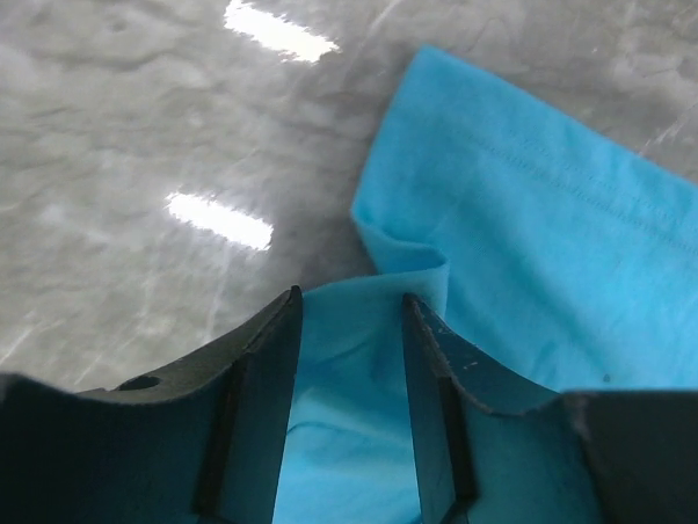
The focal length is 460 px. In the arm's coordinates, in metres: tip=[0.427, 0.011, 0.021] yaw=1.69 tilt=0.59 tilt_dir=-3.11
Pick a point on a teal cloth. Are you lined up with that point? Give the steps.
Teal cloth: pixel (586, 266)
Where the gripper would land: (351, 297)
Error right in the picture ~ 0.079 m
Error up in the picture ~ 0.012 m
Picture right, in the arm's axes = (cos(yaw), sin(yaw)) = (cos(1.69), sin(1.69)) = (-0.119, 0.993)
Picture up, in the arm's axes = (-sin(yaw), cos(yaw)) = (-0.993, -0.119)
Move = error right * picture right + error up * picture up = 0.079 * (-0.119, 0.993) + 0.012 * (-0.993, -0.119) = (-0.021, 0.077) m
Target = tip + move = (0.427, 0.011) + (-0.021, 0.077) = (0.406, 0.088) m
Length of the move = sqrt((-0.021)**2 + 0.077**2) = 0.080 m
Lined up (within 0.02 m)? 0.080 >= 0.02, so no
